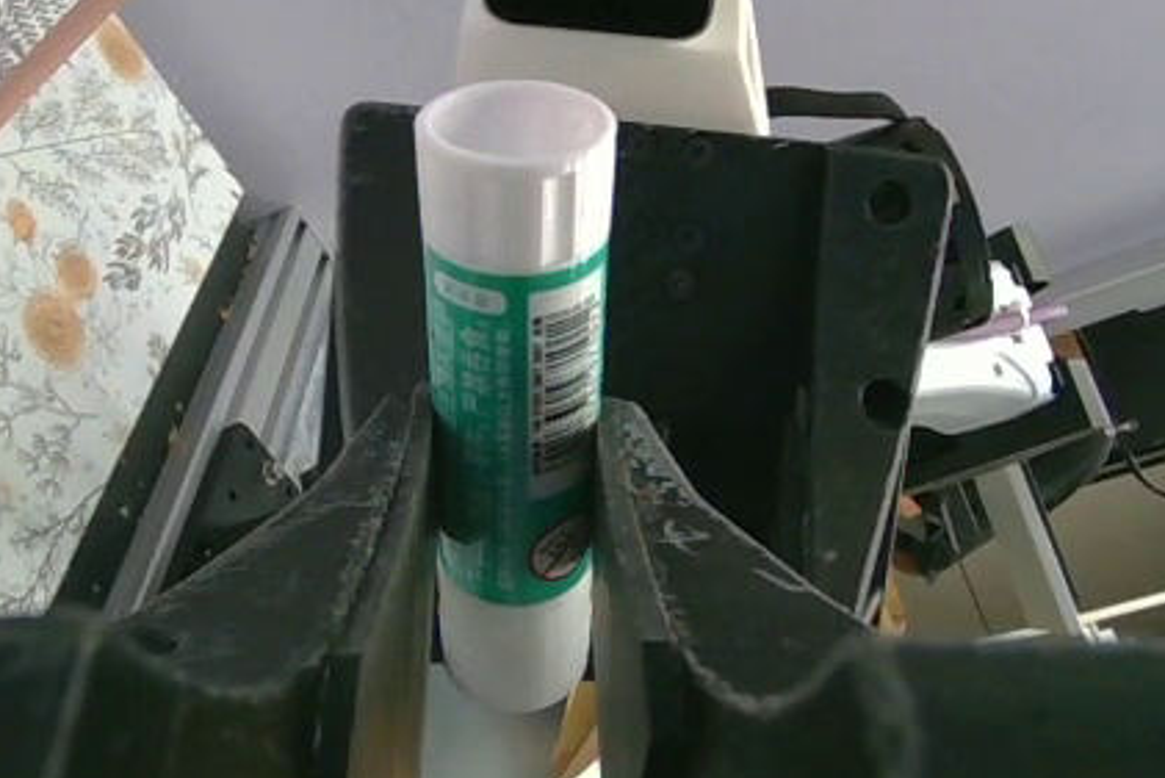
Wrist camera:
**Would you mind estimating how wide the glue stick located at 510,134 is (centimeters)?**
1.7 centimeters

